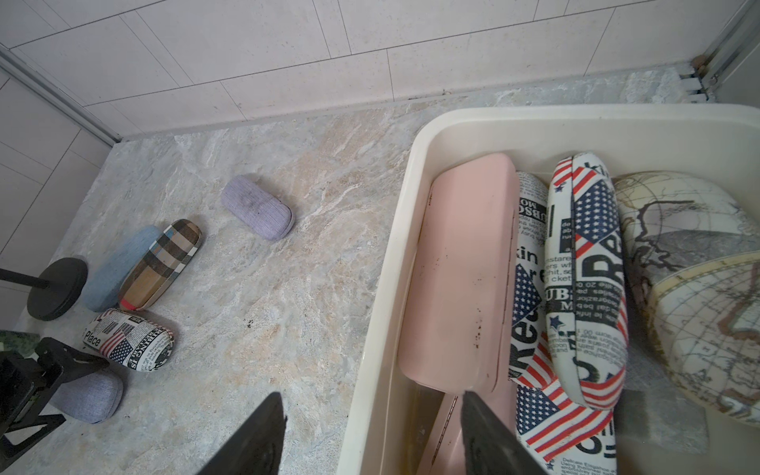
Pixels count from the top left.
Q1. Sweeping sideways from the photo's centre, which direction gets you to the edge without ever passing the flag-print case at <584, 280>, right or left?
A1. left

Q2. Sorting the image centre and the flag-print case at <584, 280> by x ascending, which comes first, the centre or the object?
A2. the centre

